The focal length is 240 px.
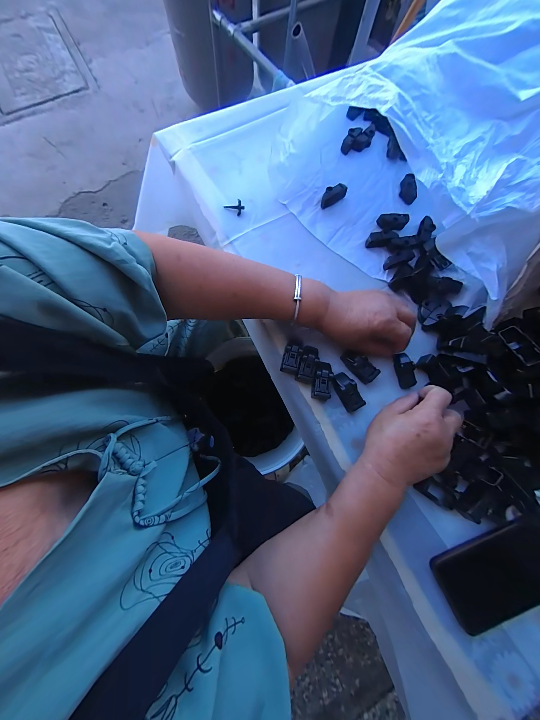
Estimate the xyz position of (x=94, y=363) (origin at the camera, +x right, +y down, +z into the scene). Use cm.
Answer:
(-14.5, 0.3, 19.9)

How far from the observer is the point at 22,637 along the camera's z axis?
121 millimetres

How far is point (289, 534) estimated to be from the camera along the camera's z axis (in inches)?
10.87

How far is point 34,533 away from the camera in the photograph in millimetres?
150

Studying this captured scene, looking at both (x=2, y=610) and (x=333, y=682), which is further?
(x=333, y=682)

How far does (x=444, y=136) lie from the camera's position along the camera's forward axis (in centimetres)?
26.4

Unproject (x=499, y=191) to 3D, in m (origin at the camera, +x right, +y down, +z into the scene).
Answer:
(0.254, -0.187, 0.266)

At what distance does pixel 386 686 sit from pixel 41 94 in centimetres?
255.0

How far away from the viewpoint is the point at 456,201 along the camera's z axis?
9.46 inches

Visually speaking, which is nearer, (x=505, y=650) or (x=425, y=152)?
(x=425, y=152)

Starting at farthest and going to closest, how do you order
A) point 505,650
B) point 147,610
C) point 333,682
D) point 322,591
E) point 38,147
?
point 38,147 > point 333,682 > point 505,650 > point 322,591 > point 147,610

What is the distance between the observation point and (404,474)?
251 millimetres

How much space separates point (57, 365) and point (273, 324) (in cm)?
23.4

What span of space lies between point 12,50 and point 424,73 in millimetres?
1984

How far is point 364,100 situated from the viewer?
248 mm

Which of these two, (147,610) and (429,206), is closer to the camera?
(147,610)

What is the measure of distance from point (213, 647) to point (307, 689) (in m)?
0.85

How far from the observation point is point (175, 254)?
0.24 meters

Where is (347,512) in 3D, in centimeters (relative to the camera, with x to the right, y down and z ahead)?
(8.0, 15.7, 24.8)

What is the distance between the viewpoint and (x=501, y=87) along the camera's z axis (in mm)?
271

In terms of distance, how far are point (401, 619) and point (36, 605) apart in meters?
0.38

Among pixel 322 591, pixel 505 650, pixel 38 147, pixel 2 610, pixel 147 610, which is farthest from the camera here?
pixel 38 147

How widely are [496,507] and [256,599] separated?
29.1 centimetres
